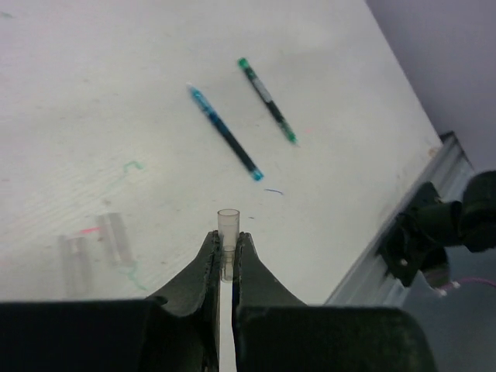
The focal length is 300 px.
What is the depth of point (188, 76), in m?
0.310
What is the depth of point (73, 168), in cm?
23.0
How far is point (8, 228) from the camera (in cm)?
20.0
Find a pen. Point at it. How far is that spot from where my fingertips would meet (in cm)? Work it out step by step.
Where the fingertips would meet: at (236, 238), depth ~ 14.8 cm
Pen: at (200, 100), depth ~ 30.4 cm
Forward = object depth - fingertip depth = 30.4 - 14.8 = 15.6 cm
Right of the fingertips ~ -4.5 cm
Down from the fingertips ~ -11.3 cm
Total distance = sqrt(forward**2 + right**2 + down**2) = sqrt(15.6**2 + (-4.5)**2 + (-11.3)**2) = 19.8 cm
